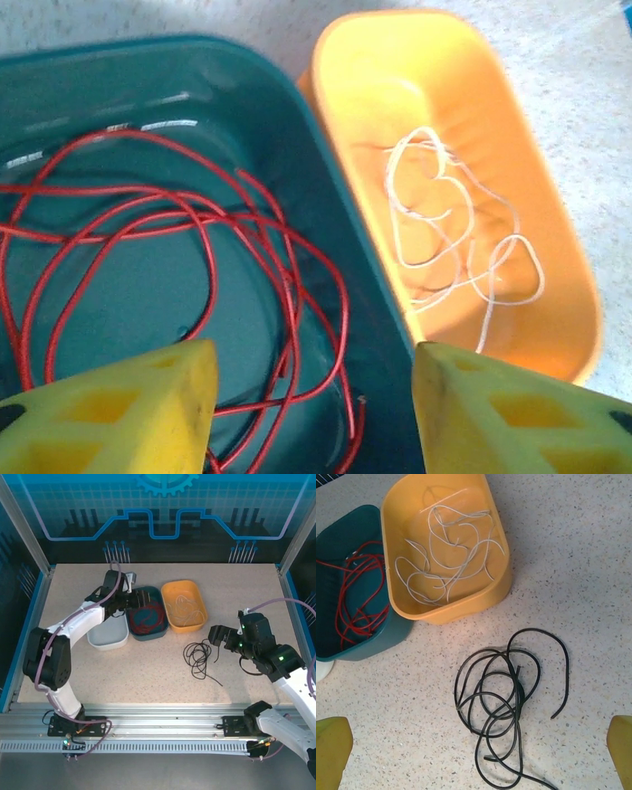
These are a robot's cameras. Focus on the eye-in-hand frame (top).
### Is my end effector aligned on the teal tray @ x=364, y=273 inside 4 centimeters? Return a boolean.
False

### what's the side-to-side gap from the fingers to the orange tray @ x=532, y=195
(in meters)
right by 0.150

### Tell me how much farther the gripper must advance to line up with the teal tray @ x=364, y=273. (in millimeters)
104

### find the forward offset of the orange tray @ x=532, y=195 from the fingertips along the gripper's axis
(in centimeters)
20.6

